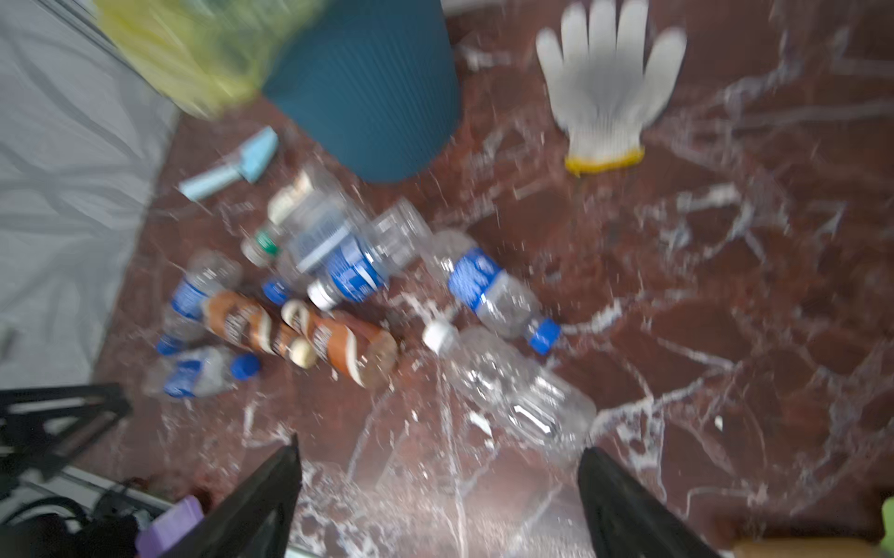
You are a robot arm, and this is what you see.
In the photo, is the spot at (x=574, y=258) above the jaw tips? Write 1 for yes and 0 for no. 1
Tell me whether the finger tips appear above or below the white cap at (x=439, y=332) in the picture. below
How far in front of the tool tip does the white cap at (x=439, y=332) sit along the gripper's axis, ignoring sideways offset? 0.200 meters
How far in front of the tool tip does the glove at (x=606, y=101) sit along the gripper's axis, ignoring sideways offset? 0.341 meters
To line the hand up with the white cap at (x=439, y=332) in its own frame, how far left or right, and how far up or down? 0.006 meters to the right and 0.098 meters down
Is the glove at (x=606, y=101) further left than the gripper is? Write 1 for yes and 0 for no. 0
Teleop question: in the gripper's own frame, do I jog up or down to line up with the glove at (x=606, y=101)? up
